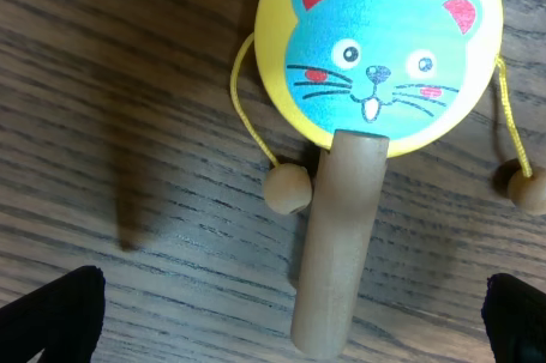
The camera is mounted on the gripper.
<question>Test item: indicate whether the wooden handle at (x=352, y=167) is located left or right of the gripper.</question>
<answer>Right.</answer>
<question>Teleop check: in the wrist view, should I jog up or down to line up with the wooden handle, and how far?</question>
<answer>Up: 3.2 cm.</answer>
